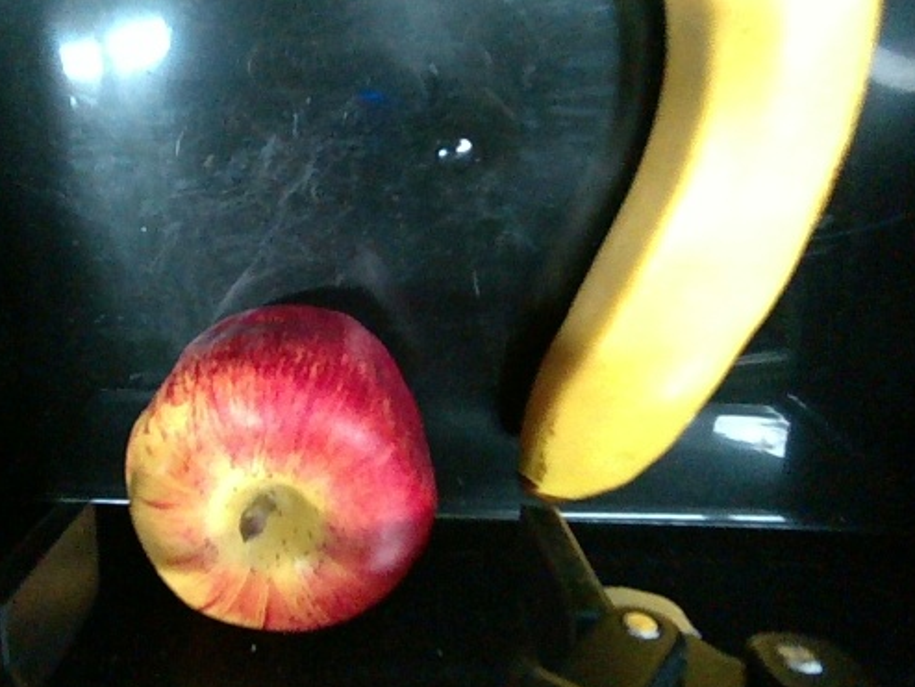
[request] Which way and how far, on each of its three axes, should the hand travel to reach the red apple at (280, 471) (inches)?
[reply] Left 0.2 inches, up 1.0 inches, back 0.7 inches
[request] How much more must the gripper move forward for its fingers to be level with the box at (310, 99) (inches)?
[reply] 1.3 inches
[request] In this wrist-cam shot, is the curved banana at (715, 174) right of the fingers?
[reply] Yes
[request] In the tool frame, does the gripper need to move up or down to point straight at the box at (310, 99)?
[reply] Up
